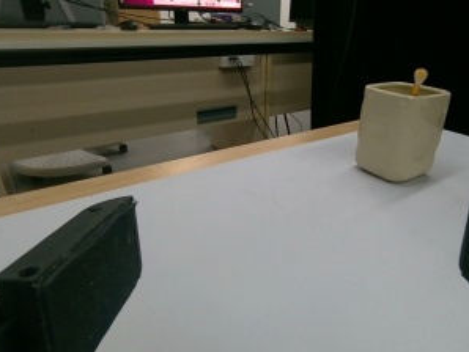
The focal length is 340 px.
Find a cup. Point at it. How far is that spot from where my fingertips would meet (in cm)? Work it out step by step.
Where the fingertips would meet: pixel (292, 211), depth: about 11.4 cm
Cup: pixel (403, 118), depth: about 38.2 cm
Ahead = object depth - fingertip depth = 38.2 - 11.4 = 26.8 cm
Right of the fingertips: about 14.7 cm
Down from the fingertips: about -8.6 cm
Distance = sqrt(ahead^2 + right^2 + down^2) = sqrt(26.8^2 + 14.7^2 + (-8.6)^2) = 31.8 cm
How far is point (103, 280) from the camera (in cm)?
7.5
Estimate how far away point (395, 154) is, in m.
0.40
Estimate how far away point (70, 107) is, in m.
1.25
